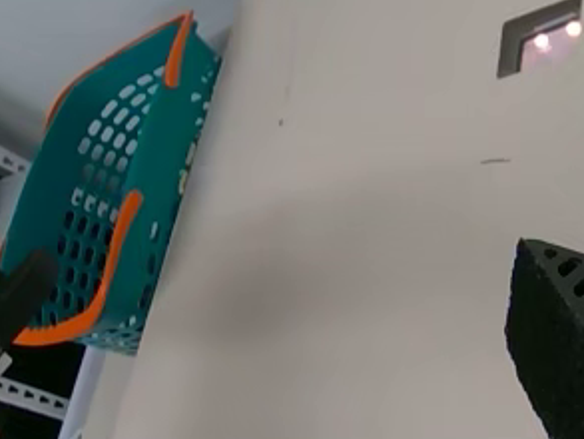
distance camera the spot at x=248, y=382
(A) 615 mm (B) 289 mm (C) 897 mm (D) 422 mm
Answer: A
In terms of distance to the camera, which is greater: the basket at x=182, y=130 or the spot at x=282, y=176?
(A) the spot at x=282, y=176 (B) the basket at x=182, y=130
Answer: B
What's the range from the camera to the spot at x=361, y=356?
(A) 543 mm (B) 1090 mm (C) 271 mm (D) 2189 mm
Answer: A
